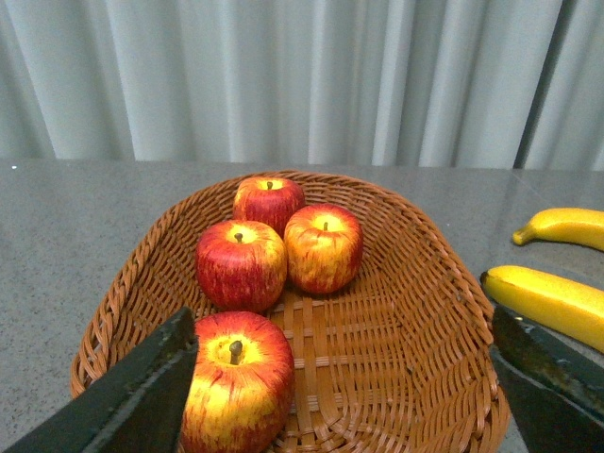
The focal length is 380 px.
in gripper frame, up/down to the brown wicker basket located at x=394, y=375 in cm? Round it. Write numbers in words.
Down fourteen centimetres.
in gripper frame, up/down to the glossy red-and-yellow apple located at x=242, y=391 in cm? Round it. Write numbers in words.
Down eight centimetres.
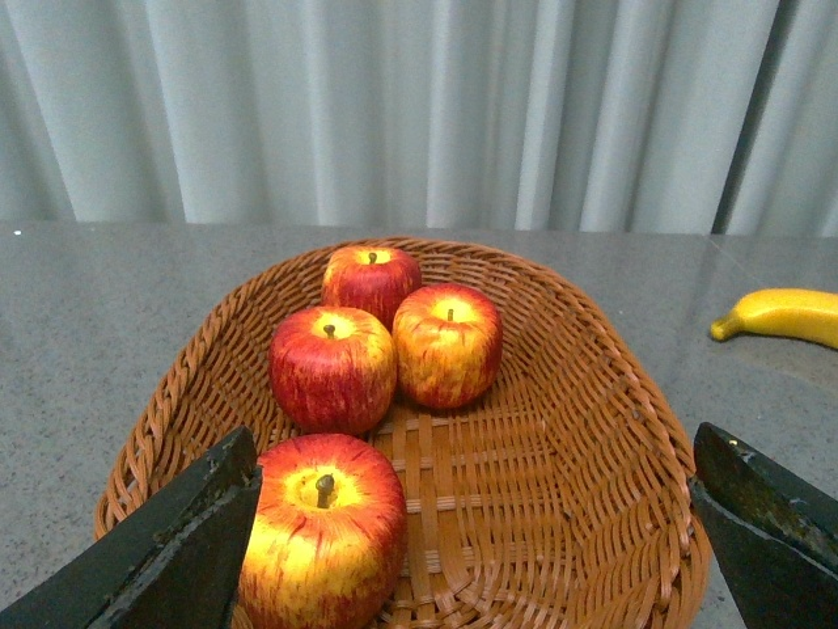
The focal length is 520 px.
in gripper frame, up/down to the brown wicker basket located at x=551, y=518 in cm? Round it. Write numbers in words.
Down fourteen centimetres.
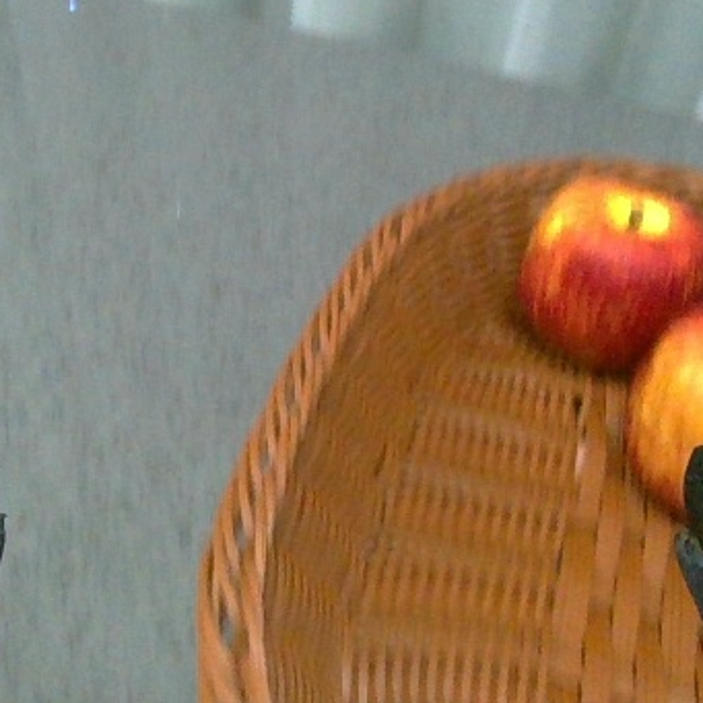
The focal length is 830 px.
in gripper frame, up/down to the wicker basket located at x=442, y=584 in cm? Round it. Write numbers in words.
Down fifteen centimetres.
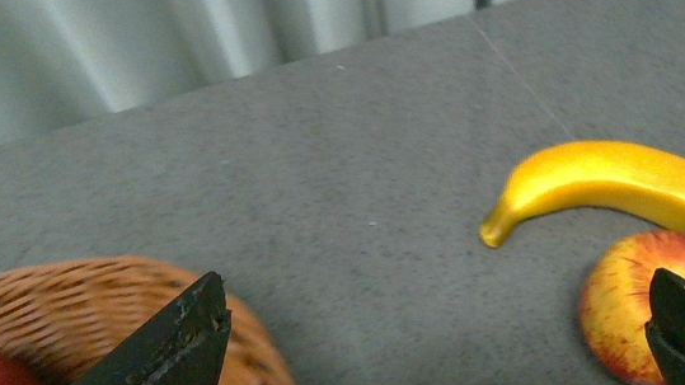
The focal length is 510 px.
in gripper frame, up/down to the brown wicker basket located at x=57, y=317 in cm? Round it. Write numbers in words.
Down eleven centimetres.
